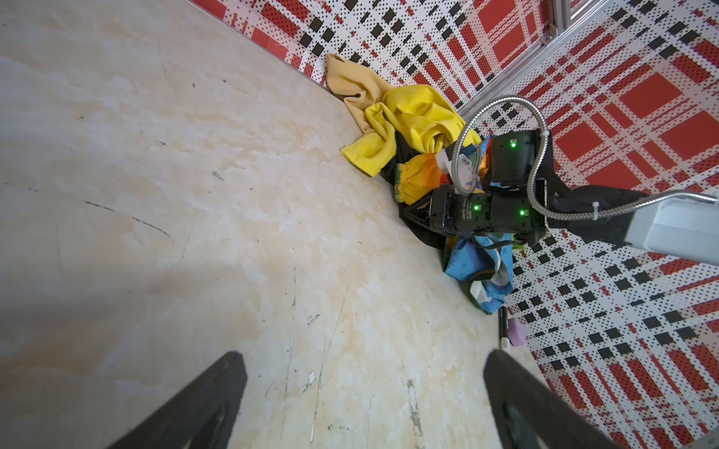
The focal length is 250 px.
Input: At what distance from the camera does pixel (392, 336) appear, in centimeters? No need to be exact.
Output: 29cm
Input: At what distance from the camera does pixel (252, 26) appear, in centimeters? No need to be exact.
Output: 44cm
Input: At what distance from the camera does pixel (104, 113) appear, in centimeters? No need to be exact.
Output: 19cm
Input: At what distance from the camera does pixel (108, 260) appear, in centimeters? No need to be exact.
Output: 15cm
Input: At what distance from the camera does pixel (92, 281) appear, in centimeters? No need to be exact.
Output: 14cm
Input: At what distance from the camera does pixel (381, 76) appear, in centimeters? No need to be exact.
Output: 62cm
